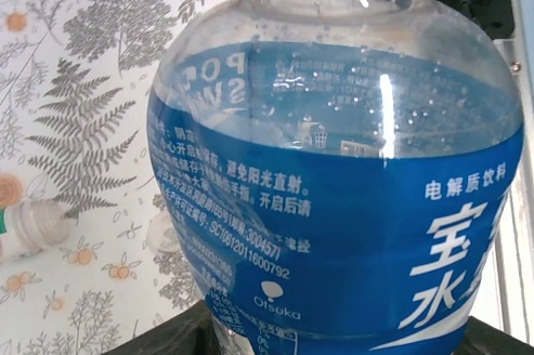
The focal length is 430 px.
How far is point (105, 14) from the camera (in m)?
0.400
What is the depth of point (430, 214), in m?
0.054
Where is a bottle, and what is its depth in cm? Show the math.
Pixel: (21, 229)
Endpoints: (6, 208), (29, 256)
Apparent span = √((29 - 6)² + (256 - 208)²) = 53 px
Real span ≈ 4.0 cm
Distance from the camera = focal length × real span / apparent span = 430 × 4.0 / 53 = 32.5 cm
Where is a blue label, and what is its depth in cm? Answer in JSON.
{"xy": [341, 259], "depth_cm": 5.7}
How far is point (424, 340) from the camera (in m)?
0.070
